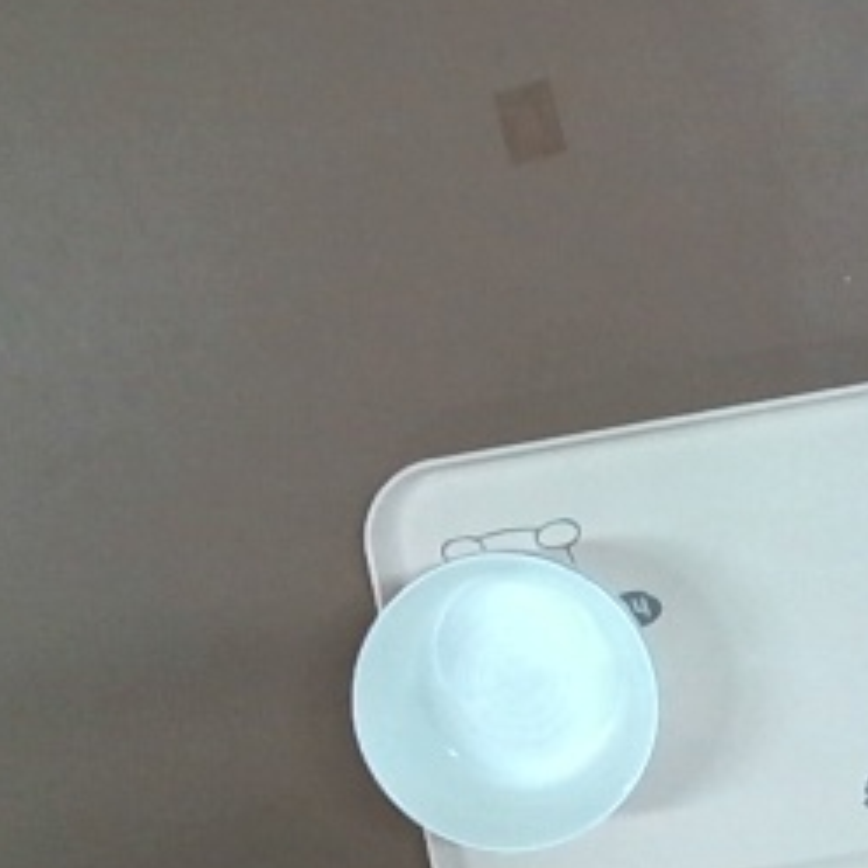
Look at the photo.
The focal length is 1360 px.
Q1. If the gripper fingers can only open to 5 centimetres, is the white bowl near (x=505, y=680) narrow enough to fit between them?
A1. no

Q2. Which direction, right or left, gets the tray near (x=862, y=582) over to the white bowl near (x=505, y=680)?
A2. left

